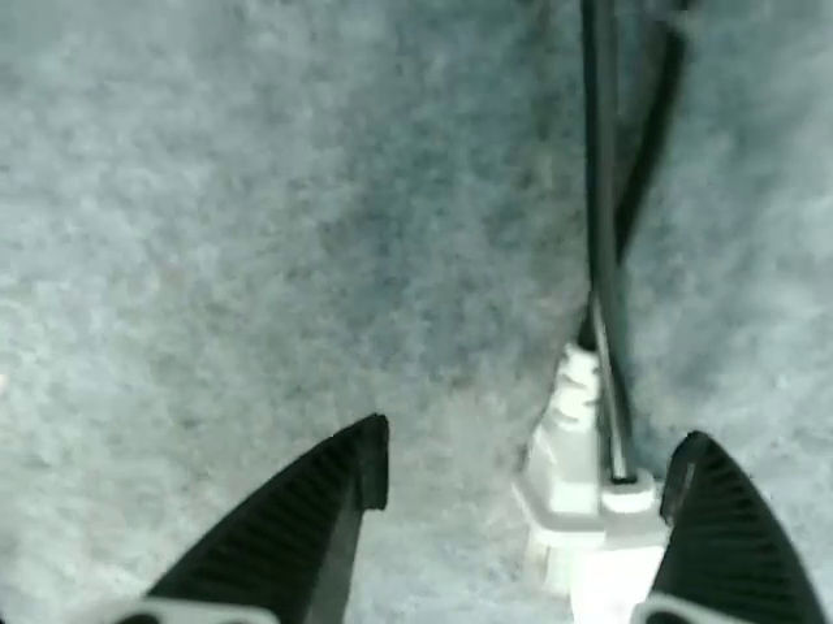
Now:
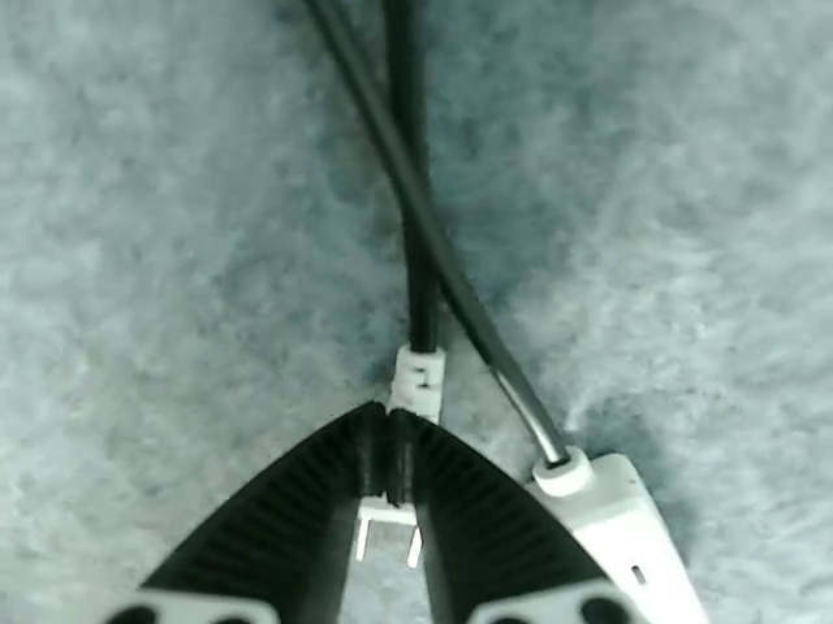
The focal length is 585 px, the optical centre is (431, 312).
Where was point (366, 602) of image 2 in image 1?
[373, 566]
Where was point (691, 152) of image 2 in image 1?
out of view
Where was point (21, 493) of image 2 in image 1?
[48, 399]
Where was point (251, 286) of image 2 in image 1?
[356, 242]
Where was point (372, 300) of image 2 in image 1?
[473, 282]
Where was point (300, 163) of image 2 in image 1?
[446, 130]
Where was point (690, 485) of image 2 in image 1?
hidden
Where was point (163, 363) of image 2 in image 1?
[241, 300]
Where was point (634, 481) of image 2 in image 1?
hidden
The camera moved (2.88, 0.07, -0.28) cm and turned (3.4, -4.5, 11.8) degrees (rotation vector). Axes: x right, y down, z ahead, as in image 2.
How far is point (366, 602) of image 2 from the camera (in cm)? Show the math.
Match in image 1: (373, 566)
Lens distortion: small
Without the rotation = (373, 566) rotated by (-3.4, 4.5, -11.8) degrees = (476, 610)
Shift in x = 476 − 366 = 110 px
Pixels from centre = 476 − 431 = 45 px
Depth = (focal length × move right − pixels from centre × move ahead) / shift = (585 × 2.88 − 45 × (-0.28)) / 110 = (1684.8 − (-12.6)) / 110 = 1697.4 / 110 = 15.4 cm
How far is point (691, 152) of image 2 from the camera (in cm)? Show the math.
Match in image 1: out of view, so can't triangulate
Estimated depth ≈ 10.7 cm
